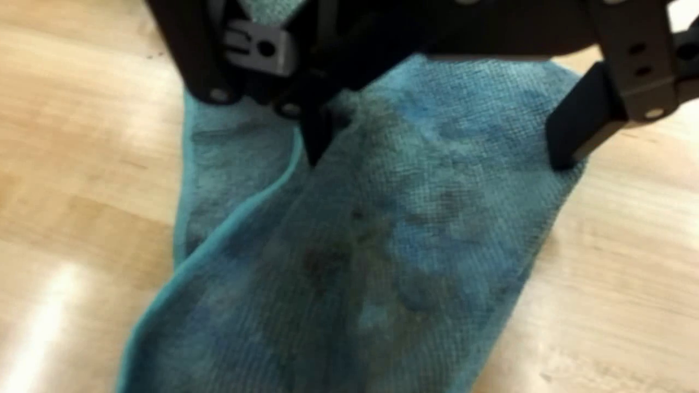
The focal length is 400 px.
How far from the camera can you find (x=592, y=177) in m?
0.169

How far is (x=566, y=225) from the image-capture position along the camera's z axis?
161 mm

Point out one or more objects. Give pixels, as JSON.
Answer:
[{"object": "towel", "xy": [354, 284]}]

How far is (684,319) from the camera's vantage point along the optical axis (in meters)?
0.147
